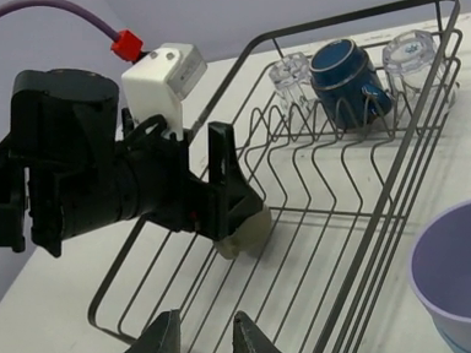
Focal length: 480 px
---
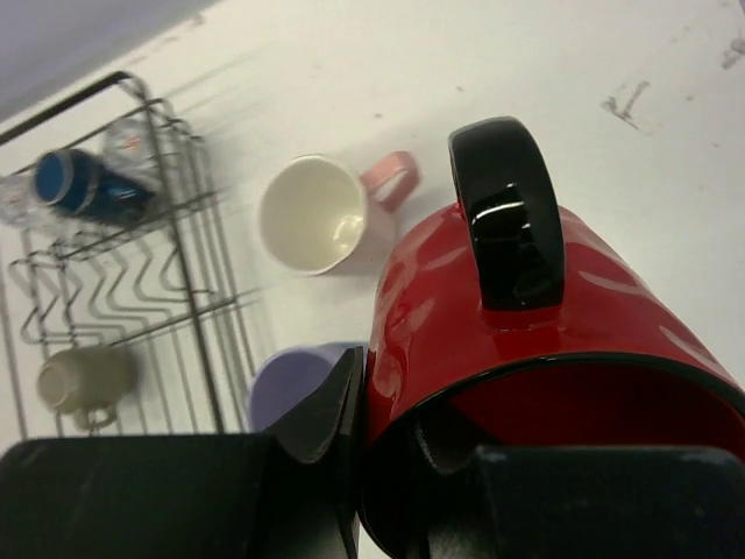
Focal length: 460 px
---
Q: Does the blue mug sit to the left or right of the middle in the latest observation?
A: Left
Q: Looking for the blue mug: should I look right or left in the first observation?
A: Right
